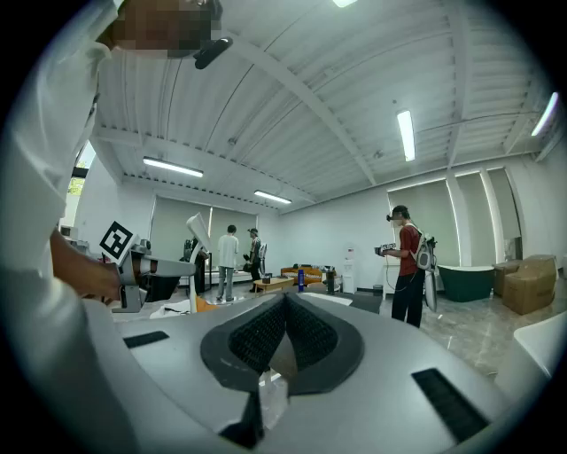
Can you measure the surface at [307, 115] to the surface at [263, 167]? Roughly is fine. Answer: 1.5 m
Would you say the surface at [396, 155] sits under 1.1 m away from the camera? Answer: Nope
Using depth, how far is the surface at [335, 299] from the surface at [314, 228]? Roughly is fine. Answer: 3.8 m
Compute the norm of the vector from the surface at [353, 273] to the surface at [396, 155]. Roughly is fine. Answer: 2.9 m
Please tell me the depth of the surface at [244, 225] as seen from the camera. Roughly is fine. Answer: 5.0 m
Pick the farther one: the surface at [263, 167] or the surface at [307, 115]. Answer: The surface at [263, 167]
